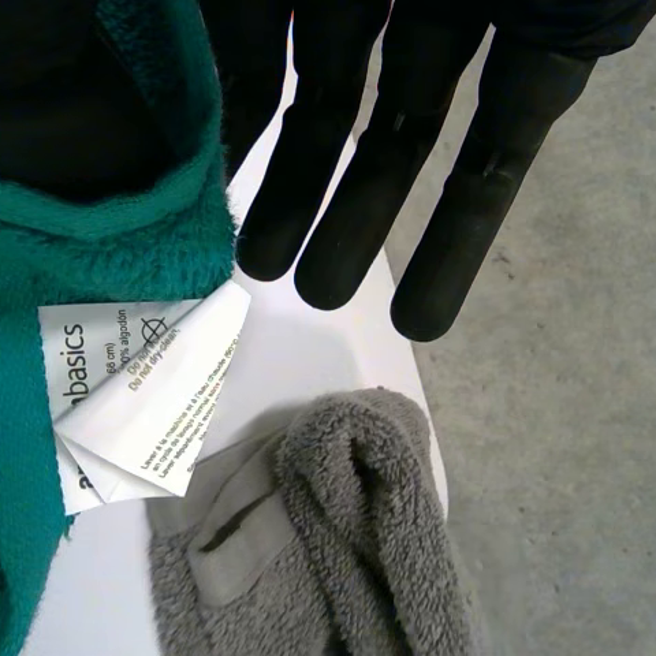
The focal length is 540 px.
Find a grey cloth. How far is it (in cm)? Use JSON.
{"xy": [305, 543], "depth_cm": 20.4}
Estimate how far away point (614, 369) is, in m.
0.487
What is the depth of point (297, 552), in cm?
20.3
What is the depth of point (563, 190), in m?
0.477
